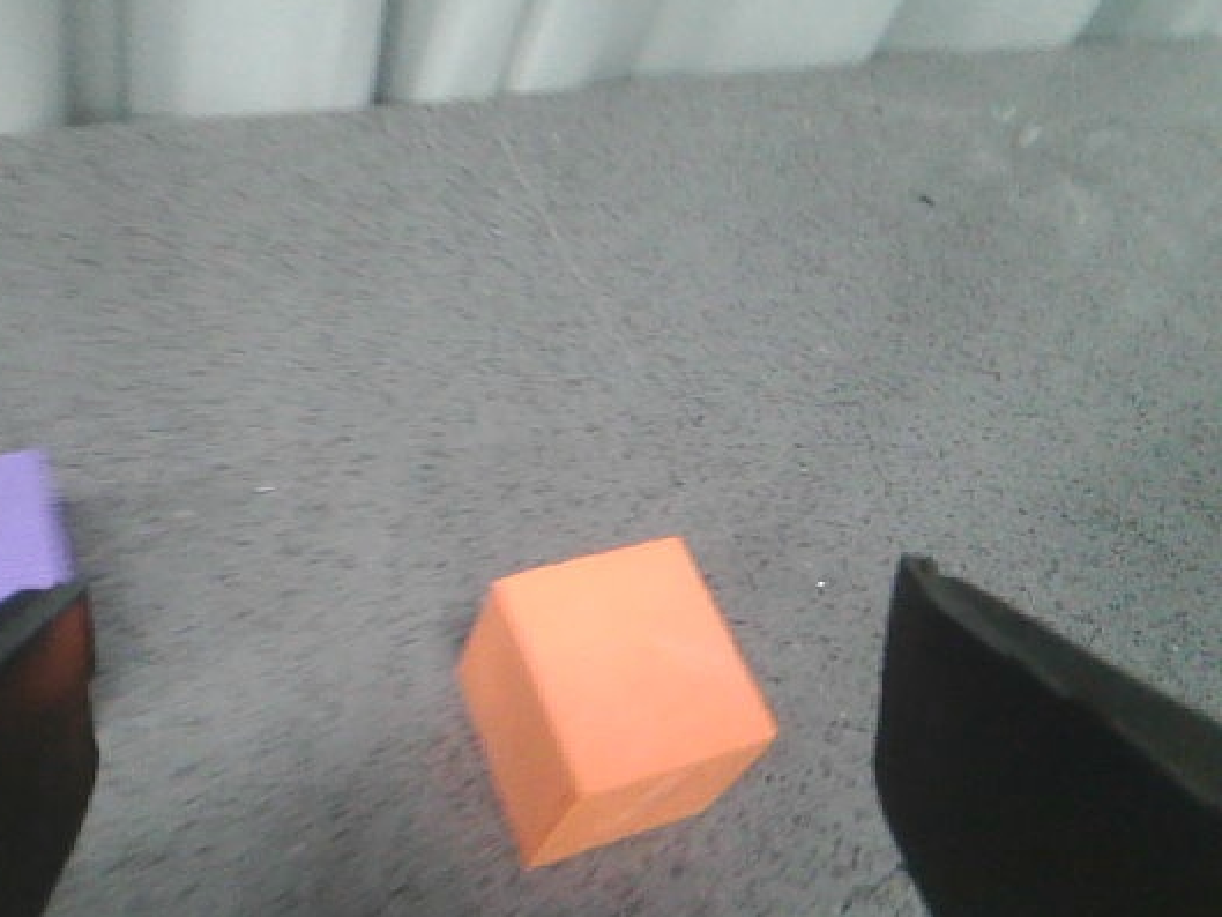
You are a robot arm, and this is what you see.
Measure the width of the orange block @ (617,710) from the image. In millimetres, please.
79 millimetres
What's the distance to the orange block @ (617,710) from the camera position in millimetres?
289 millimetres
